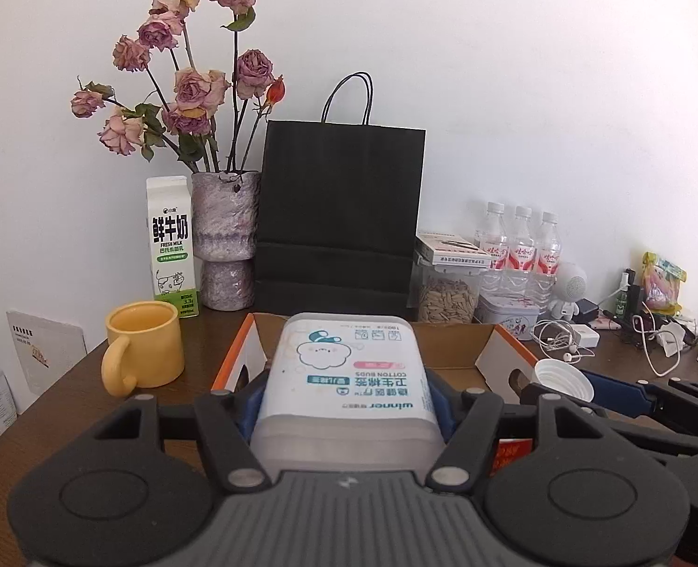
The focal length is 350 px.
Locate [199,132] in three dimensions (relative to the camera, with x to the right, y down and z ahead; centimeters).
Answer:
(-21.9, -22.3, 44.7)

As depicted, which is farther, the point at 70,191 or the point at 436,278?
the point at 70,191

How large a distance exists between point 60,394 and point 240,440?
408 mm

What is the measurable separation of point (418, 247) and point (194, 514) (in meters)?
0.556

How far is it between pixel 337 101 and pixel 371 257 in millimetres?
297

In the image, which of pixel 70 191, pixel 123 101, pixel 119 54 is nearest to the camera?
pixel 119 54

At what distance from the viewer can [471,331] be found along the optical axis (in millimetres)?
445

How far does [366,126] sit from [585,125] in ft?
1.635

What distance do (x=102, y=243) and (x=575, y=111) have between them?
110.5 cm

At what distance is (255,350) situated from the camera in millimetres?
401

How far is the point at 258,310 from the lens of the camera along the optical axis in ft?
1.935

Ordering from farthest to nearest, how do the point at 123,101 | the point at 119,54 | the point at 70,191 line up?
1. the point at 70,191
2. the point at 123,101
3. the point at 119,54

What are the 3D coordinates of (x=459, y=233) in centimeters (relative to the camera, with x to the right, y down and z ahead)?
(21.5, -9.7, 65.1)

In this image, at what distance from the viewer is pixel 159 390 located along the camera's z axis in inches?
13.98

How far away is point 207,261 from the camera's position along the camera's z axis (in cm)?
55.5

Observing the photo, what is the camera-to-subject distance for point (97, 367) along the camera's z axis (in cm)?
36.9

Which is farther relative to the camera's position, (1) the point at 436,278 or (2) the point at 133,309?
(1) the point at 436,278

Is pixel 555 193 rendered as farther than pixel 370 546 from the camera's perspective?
Yes

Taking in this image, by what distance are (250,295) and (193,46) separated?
527 mm

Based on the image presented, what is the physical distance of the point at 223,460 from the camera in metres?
0.063

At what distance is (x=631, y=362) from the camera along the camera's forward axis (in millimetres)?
484

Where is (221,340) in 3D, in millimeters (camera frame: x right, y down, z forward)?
(-188, 84, 487)

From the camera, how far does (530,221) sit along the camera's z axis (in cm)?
61.9
